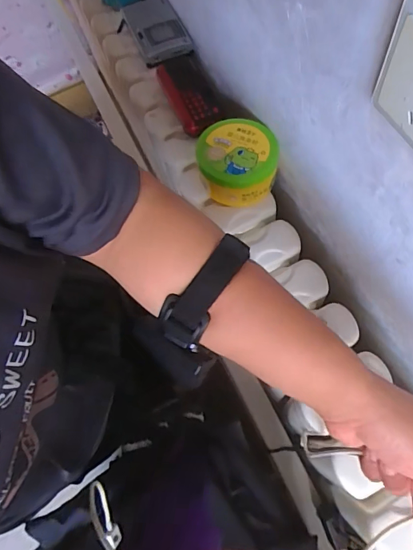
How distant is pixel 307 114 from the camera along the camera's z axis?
357mm

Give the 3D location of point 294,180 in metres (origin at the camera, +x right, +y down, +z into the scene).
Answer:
(0.110, -0.119, 0.476)

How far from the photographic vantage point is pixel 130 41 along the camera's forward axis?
1.937 ft

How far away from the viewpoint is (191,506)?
1.513 ft

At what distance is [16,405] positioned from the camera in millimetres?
279

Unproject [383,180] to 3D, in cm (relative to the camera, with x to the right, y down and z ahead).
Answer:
(13.9, -7.6, 29.6)

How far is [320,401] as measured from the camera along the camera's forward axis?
28.8cm

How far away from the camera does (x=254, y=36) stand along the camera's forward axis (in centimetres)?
37.9

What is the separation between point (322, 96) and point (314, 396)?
0.24 meters

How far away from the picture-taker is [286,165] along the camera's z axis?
18.66 inches

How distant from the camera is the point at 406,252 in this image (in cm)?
31.5

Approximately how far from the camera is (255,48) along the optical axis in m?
0.39

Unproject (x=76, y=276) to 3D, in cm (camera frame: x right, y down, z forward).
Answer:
(-13.2, -0.6, 45.6)

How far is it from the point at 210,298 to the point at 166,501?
0.28 m
